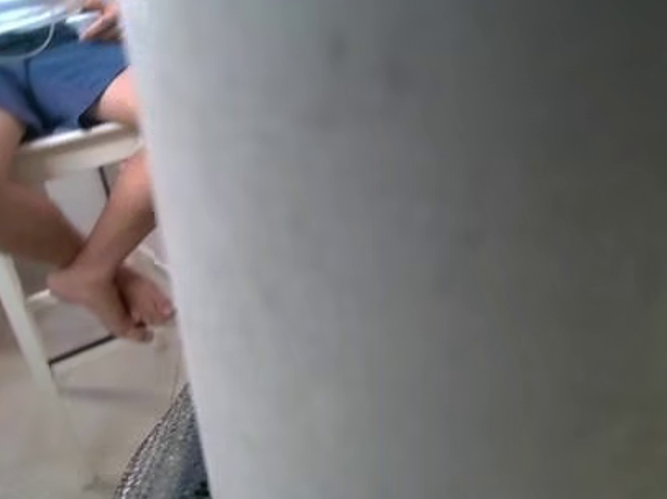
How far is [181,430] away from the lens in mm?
71

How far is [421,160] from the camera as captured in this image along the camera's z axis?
0.046 metres

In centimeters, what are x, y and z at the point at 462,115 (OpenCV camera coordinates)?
(0.9, -0.9, 4.4)

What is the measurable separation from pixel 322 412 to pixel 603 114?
0.031 m

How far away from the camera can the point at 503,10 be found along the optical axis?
0.135ft

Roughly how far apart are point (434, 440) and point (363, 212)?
0.066 feet

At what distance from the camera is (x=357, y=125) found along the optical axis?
0.045 meters

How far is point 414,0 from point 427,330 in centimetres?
2.4

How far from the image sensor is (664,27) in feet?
0.133

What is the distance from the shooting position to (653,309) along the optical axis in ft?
0.158

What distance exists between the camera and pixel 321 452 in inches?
2.20

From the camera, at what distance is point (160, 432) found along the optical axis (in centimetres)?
7.2

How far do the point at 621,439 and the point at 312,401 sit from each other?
0.082ft

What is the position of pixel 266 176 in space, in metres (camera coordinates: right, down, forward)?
(-0.005, -0.005, 0.049)

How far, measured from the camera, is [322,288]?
51 millimetres

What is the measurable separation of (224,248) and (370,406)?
0.68 inches

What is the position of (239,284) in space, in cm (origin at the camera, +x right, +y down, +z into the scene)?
(-0.7, 0.3, 5.3)

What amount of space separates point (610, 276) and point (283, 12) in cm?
3.0
